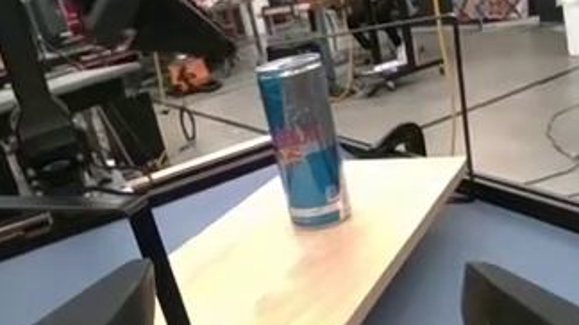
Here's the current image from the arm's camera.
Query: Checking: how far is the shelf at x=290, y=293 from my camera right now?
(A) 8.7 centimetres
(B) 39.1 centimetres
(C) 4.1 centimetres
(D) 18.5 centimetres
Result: (B)
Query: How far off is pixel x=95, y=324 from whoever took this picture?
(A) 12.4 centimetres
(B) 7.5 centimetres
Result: (B)
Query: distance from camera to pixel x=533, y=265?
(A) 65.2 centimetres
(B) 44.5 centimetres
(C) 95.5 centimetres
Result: (B)
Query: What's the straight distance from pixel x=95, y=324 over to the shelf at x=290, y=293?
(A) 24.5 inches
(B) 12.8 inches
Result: (B)
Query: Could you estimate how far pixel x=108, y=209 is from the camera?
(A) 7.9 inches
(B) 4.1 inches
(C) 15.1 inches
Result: (A)
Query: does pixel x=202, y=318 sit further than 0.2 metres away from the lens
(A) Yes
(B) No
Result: (A)
